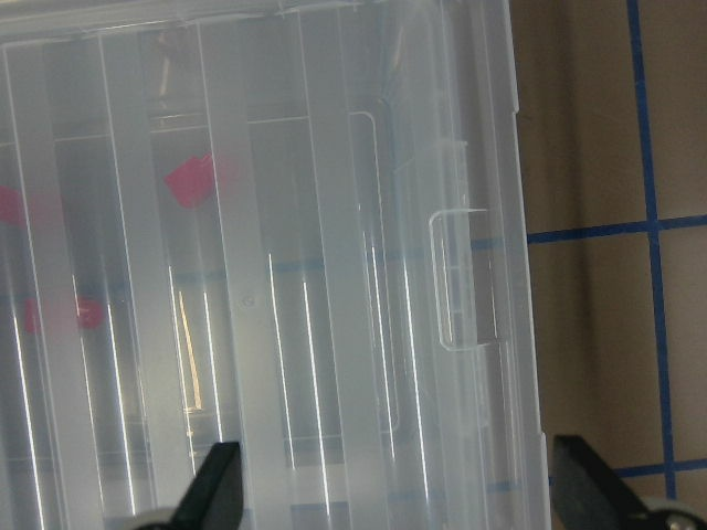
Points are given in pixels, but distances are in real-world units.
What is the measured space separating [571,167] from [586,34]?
0.124m

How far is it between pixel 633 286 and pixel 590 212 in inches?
3.27

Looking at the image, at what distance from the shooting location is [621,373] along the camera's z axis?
1.637 ft

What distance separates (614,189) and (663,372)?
0.185m

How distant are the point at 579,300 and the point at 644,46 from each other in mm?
247

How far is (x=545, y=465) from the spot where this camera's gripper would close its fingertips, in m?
0.205

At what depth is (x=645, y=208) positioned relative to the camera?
0.490 meters

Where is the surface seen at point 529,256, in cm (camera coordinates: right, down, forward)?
(16.7, -0.8, 49.5)

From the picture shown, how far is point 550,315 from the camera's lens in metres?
0.498

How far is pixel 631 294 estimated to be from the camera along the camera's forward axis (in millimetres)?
494

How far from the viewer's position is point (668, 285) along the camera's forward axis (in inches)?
19.42

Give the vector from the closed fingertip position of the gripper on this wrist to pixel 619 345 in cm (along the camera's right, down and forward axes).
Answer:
(24.3, 2.0, 33.7)

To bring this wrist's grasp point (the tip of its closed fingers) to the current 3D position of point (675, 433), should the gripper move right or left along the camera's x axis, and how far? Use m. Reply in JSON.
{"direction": "right", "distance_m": 0.302}

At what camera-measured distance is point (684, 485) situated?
50.6 cm

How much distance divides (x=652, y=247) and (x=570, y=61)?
0.194 m

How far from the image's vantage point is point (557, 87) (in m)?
0.485

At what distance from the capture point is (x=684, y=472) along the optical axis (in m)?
0.505

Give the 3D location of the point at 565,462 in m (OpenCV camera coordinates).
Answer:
(0.055, 0.052, 0.135)

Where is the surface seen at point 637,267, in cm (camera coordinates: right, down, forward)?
(27.1, 0.3, 49.3)

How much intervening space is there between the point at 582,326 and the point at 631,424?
0.109m

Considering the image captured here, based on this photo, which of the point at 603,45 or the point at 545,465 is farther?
the point at 603,45

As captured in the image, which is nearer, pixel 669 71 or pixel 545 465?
pixel 545 465

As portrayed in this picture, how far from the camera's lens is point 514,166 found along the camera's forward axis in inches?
12.28

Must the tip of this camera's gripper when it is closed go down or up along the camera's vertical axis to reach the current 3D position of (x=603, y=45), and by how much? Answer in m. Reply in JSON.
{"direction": "up", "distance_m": 0.264}

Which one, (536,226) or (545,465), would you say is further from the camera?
(536,226)
